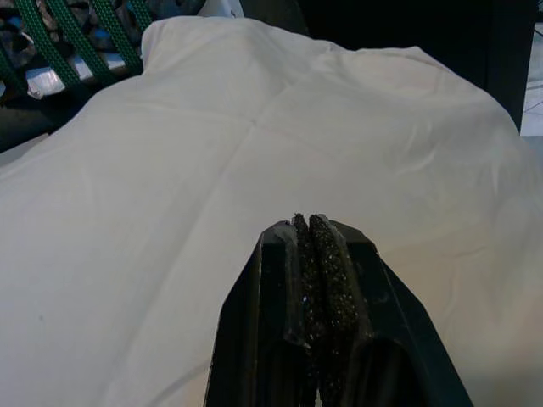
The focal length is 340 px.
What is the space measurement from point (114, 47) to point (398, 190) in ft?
1.119

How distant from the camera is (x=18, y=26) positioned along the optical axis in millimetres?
340

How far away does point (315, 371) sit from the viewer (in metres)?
0.063

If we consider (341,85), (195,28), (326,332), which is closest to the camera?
(326,332)

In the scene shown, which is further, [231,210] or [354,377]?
[231,210]

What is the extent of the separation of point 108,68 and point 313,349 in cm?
38.9

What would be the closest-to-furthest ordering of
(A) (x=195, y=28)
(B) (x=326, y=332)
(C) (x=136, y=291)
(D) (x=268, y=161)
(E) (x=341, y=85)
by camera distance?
(B) (x=326, y=332) < (C) (x=136, y=291) < (D) (x=268, y=161) < (E) (x=341, y=85) < (A) (x=195, y=28)

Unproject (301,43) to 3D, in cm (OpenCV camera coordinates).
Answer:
(2.4, -12.7, 28.2)

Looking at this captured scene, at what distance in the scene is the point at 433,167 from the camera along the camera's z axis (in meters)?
0.165

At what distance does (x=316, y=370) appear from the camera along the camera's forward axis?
6.3 centimetres

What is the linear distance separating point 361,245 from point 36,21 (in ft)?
1.324

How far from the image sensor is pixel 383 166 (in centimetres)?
15.9

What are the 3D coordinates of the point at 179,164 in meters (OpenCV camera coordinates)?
(-0.043, -0.016, 0.160)

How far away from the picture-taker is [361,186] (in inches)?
5.92

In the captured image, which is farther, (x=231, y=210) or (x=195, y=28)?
(x=195, y=28)

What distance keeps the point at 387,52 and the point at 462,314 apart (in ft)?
0.752

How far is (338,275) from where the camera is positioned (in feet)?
0.228

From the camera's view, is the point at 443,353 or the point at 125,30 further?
the point at 125,30

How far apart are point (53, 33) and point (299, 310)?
40.0cm

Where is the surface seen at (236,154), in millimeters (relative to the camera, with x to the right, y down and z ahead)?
(-17, -21, 163)

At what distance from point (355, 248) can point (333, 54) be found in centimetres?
24.0

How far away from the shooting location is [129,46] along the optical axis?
0.361m

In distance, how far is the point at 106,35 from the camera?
0.355 metres
